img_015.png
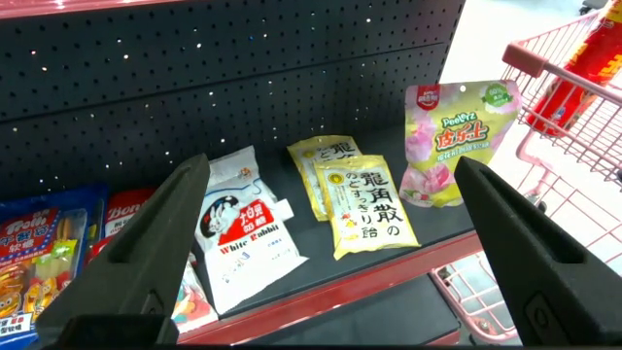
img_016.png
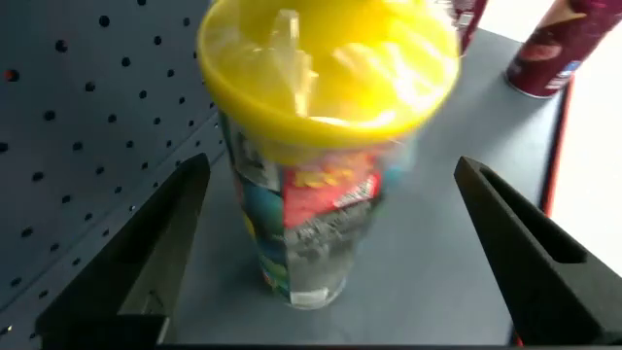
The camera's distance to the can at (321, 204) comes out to 10.9 cm.
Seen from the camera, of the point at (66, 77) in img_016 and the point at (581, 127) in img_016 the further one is the point at (581, 127) in img_016.
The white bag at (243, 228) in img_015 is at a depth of 46.3 cm.
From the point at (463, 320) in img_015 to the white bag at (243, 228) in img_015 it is 65.1 cm.
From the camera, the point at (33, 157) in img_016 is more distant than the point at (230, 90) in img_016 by 9.2 cm.
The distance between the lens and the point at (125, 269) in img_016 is 7.6 cm.
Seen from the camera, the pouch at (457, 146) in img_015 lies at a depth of 48.3 cm.
